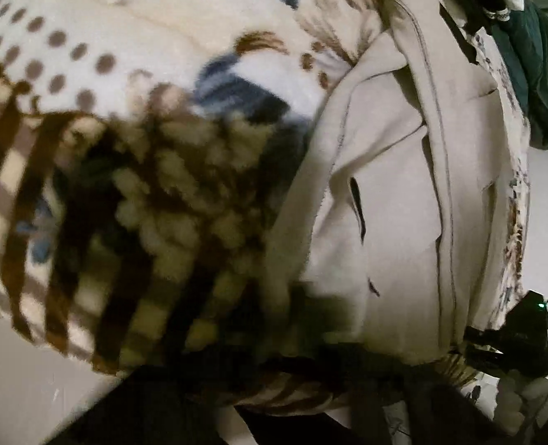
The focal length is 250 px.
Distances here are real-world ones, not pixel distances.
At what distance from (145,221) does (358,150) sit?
116 millimetres

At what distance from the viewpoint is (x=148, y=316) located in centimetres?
9.5

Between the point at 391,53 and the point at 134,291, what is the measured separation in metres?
0.212

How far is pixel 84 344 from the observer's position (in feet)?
0.268

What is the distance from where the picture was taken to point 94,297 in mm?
84

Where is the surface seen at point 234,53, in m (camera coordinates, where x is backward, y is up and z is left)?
(-0.097, 0.080, 0.019)

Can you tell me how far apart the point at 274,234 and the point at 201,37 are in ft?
0.330

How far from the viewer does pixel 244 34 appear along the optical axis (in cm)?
9.7

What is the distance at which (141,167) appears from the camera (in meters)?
0.089

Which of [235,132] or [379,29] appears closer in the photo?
[235,132]

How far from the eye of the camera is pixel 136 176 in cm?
8.9

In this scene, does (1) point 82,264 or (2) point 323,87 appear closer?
(1) point 82,264

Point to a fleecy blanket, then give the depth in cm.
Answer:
(122,79), 7.8 cm

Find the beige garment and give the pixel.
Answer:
(398, 198)

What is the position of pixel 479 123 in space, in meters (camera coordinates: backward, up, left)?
(-0.225, 0.128, -0.266)

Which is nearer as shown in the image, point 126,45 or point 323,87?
point 126,45

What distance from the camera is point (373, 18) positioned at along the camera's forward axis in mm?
133

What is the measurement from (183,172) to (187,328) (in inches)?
2.74

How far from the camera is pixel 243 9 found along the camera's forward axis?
0.093 meters
